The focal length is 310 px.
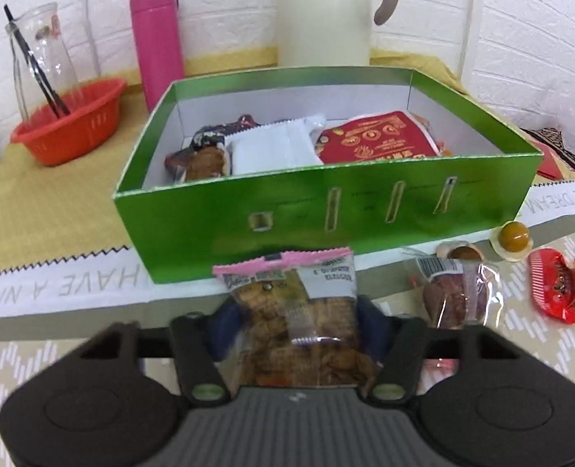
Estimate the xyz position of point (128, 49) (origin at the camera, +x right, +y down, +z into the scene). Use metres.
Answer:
(-0.254, -0.286, 0.374)

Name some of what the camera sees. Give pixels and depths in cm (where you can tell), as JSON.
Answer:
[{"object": "green box", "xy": [332, 209], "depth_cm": 16.2}, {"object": "clear packet", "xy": [456, 291]}, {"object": "orange basket", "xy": [71, 122], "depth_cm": 27.4}]

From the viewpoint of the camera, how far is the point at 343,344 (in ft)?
0.381

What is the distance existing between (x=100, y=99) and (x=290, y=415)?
377mm

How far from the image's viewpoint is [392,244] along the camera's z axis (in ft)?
0.634

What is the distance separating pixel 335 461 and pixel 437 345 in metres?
0.062

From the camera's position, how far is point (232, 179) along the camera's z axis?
0.456 ft

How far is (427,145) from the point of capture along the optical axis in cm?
21.9

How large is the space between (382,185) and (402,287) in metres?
0.064

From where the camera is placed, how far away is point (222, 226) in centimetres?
15.7

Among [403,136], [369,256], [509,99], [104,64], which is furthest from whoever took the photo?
[509,99]

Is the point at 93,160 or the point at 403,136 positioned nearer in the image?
the point at 403,136

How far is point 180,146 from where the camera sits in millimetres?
301

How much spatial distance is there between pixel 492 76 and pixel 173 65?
63.9cm

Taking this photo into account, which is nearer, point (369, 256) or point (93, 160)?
point (369, 256)

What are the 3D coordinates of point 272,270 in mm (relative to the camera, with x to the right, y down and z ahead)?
(-8, 19, 157)

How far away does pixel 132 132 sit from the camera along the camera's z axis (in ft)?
1.164

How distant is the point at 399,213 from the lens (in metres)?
0.174
